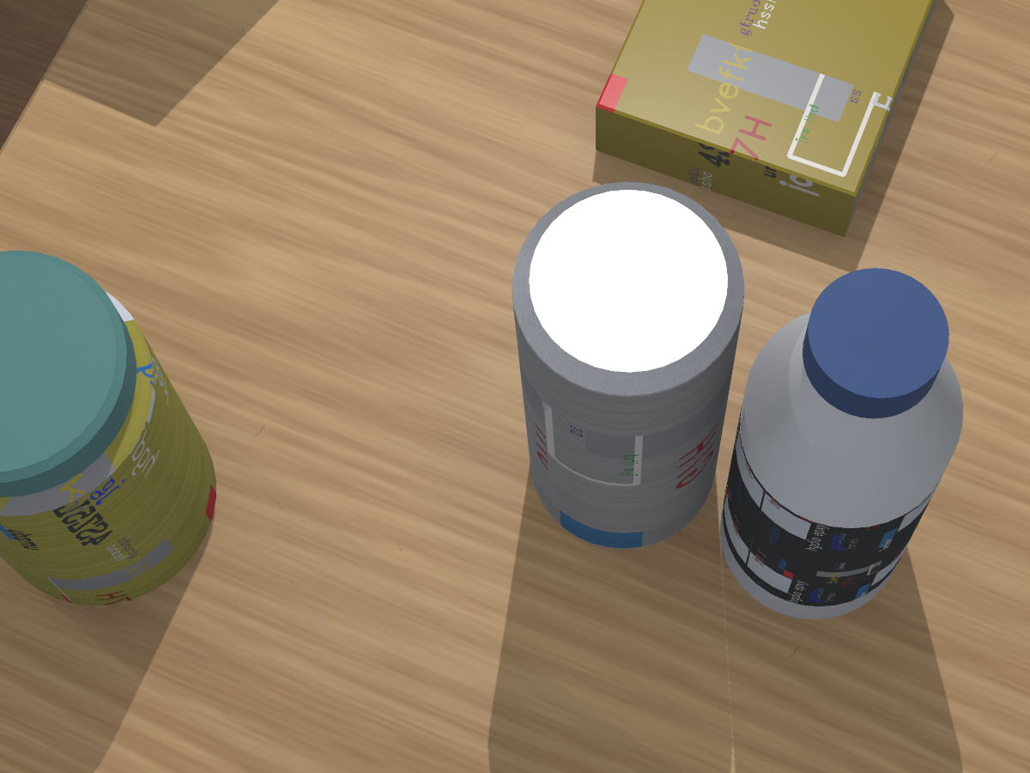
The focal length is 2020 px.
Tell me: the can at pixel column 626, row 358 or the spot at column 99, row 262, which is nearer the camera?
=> The can at pixel column 626, row 358
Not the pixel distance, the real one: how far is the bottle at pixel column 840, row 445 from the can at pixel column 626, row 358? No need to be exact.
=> 5 cm
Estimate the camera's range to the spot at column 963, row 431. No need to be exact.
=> 58 cm
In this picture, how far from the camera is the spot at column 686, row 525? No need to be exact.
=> 57 cm
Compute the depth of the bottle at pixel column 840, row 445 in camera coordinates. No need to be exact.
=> 45 cm
